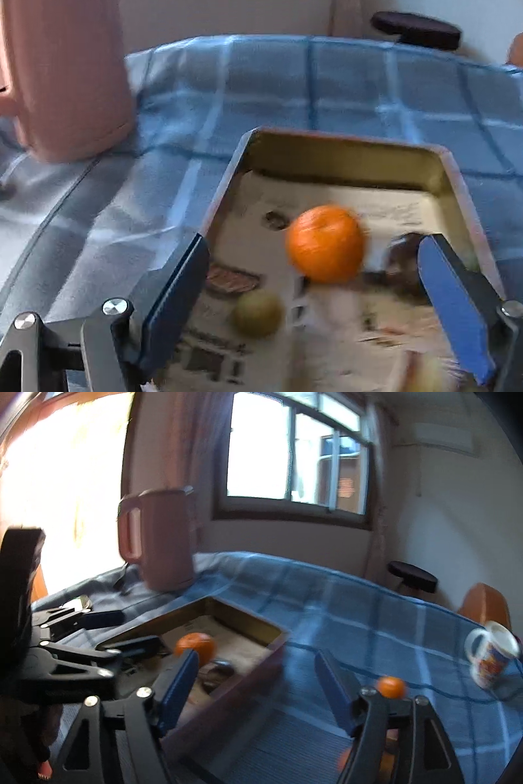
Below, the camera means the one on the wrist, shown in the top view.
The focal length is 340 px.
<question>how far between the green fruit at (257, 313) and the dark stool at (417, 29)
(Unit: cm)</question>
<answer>A string stretched from the green fruit at (257, 313) to the dark stool at (417, 29) would measure 210.4cm.</answer>
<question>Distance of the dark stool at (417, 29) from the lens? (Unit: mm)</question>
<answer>Seen from the camera, the dark stool at (417, 29) lies at a depth of 1967mm.</answer>
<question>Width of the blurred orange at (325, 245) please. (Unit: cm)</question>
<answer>In reality, the blurred orange at (325, 245) is 4.5cm wide.</answer>
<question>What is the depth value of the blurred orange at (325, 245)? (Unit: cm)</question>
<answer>The blurred orange at (325, 245) lies at roughly 17.8cm from the camera.</answer>
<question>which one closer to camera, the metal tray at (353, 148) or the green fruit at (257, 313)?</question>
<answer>Of the metal tray at (353, 148) and the green fruit at (257, 313), the camera is closer to the green fruit.</answer>
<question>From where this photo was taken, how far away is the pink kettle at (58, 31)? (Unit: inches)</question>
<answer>Looking through the camera, the pink kettle at (58, 31) is about 8.8in away.</answer>
